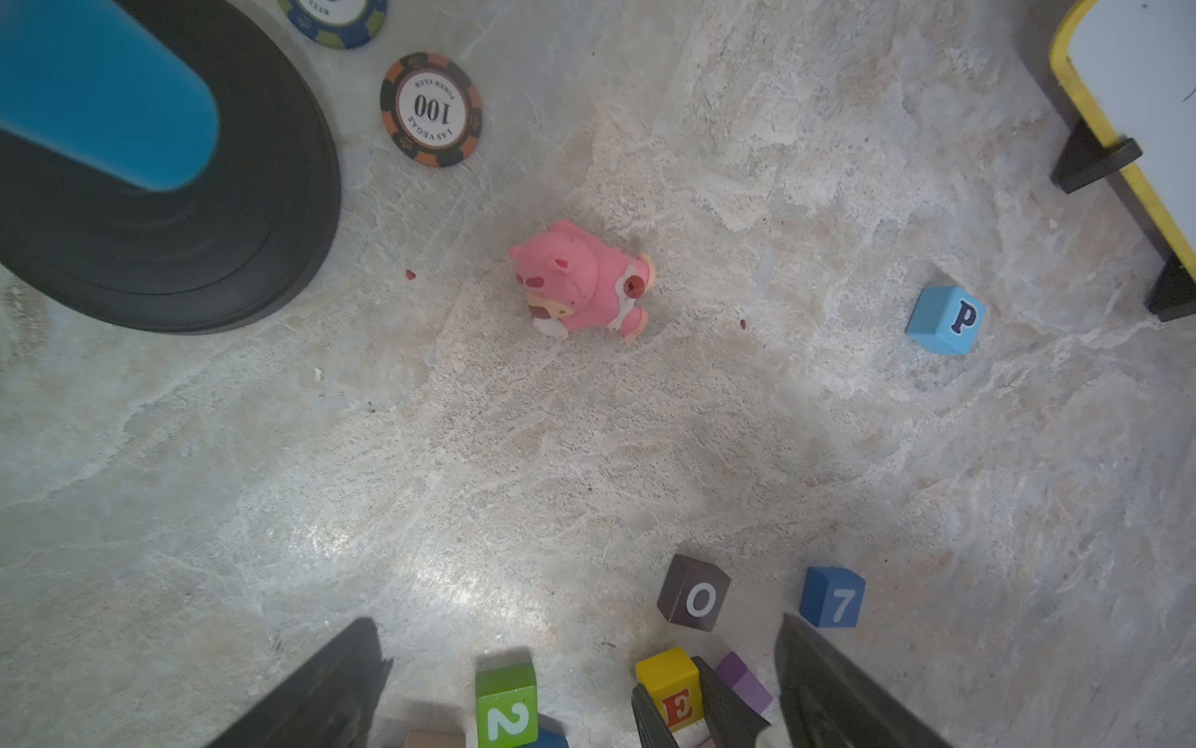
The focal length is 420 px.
- From the camera's perspective, is 'to the right of the black disc' a wrong description of where the poker chip near x=430, y=110 is?
- No
- To widen the gap between the black disc and the poker chip near x=430, y=110, which way in the picture should the black disc be slid, right or left?
- Left
